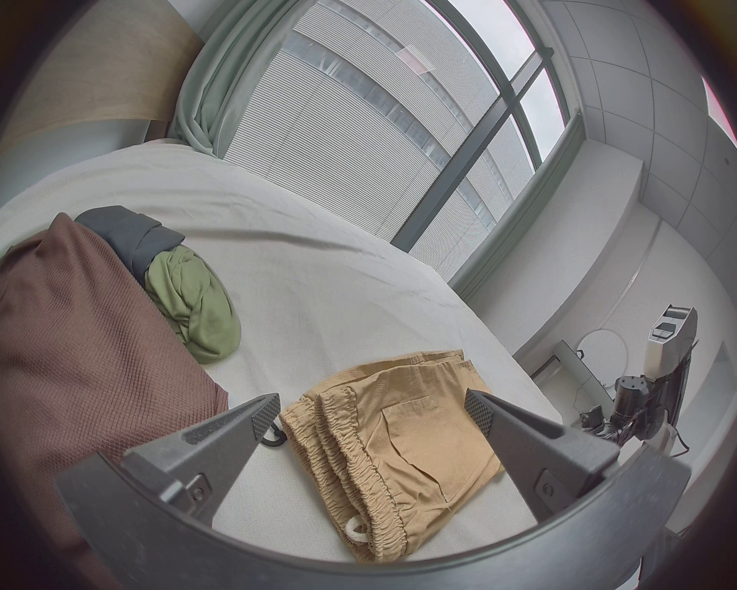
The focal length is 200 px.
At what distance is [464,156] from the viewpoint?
1173 millimetres

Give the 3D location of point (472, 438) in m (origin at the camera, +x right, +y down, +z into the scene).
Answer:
(0.164, 0.225, 0.250)

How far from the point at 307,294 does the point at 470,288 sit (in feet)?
6.408

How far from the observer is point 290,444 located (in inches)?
5.67

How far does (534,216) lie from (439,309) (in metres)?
1.888

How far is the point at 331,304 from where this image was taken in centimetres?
34.9

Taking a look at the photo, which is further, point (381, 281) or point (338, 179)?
point (338, 179)

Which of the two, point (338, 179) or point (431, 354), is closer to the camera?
point (431, 354)

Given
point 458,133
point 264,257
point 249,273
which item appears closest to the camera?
point 249,273

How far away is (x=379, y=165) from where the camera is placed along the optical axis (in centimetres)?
109.9

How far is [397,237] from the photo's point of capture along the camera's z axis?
150.5cm

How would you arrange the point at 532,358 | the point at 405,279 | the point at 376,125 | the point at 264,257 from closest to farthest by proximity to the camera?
the point at 264,257 < the point at 405,279 < the point at 376,125 < the point at 532,358

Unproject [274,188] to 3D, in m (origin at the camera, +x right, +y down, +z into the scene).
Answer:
(-0.411, -0.471, 0.758)

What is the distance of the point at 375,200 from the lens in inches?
49.13

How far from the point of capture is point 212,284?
0.184 metres

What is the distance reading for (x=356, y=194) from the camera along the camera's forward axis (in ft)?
3.831

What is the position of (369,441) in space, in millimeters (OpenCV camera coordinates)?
(1, 130, 153)

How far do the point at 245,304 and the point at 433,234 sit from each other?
1562 mm

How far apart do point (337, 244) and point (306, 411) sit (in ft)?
1.732

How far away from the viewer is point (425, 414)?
9.79 inches

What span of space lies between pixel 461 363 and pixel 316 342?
369 millimetres

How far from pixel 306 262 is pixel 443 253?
154.9cm

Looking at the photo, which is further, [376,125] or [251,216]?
[376,125]
